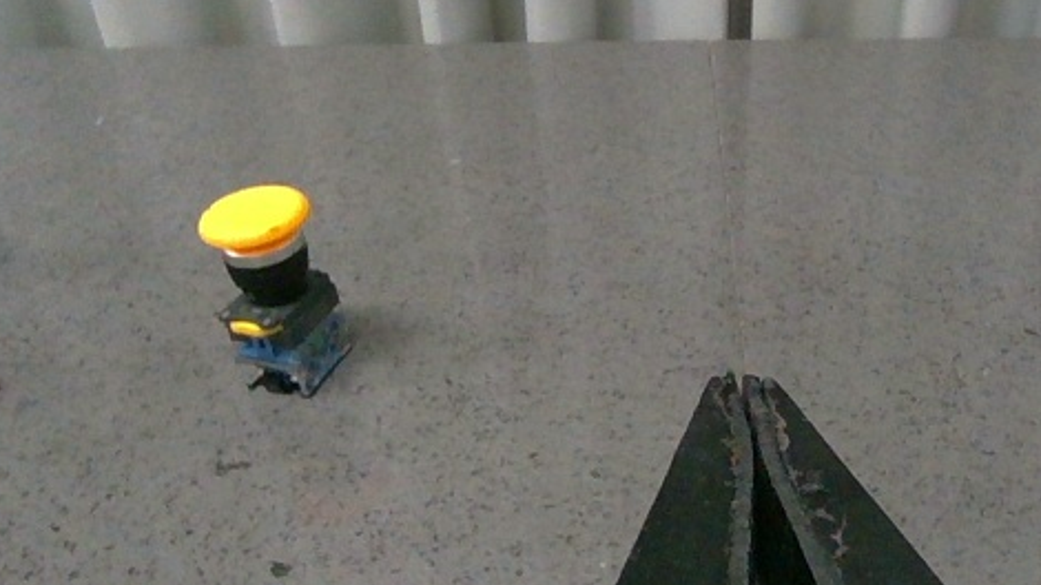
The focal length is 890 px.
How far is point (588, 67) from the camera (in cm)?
64.4
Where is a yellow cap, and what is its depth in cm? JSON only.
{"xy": [262, 218], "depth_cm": 31.8}
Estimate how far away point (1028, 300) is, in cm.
39.8
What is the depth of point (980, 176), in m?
0.498
